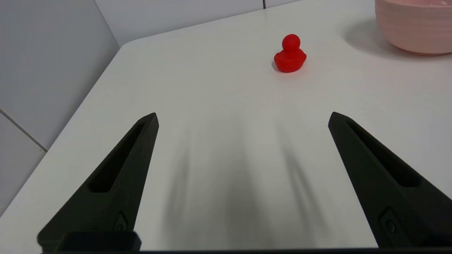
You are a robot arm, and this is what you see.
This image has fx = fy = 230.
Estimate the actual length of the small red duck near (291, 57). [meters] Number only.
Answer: 0.048
